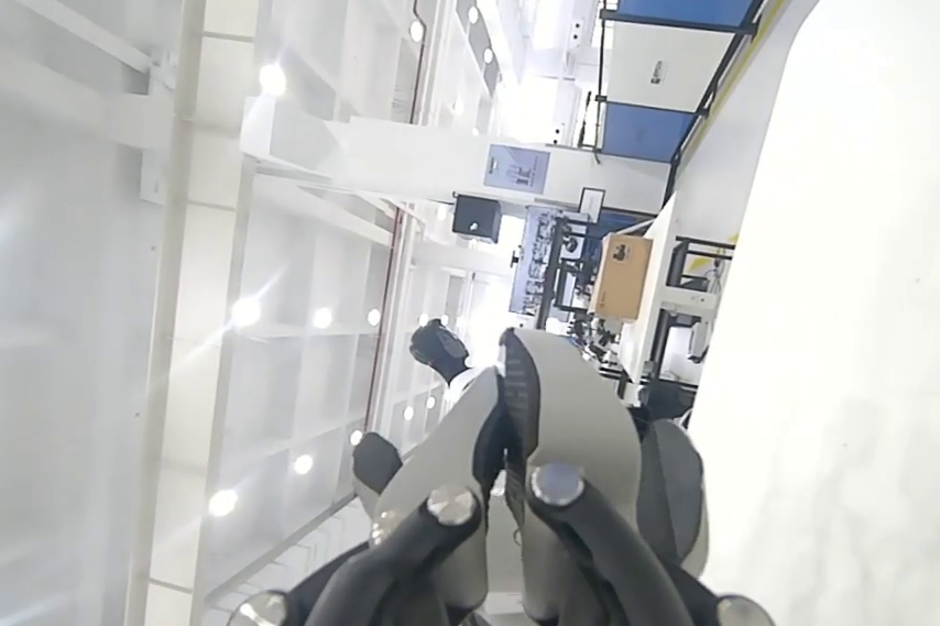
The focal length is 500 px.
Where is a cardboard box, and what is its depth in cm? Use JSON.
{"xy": [618, 293], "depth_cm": 164.6}
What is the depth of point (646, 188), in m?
4.53
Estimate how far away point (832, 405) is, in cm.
30.3
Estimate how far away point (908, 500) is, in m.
0.22
